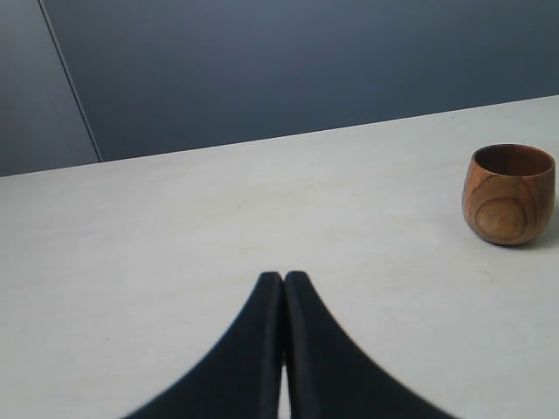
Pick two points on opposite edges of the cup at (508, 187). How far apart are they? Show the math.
True span ≈ 9.5 cm
Edges: (505, 245), (511, 144)
Span in the image = √((511 − 505)² + (245 − 144)²) = 101 px
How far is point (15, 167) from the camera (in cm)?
87.2
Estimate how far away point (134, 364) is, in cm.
33.3
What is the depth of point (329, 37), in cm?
84.1
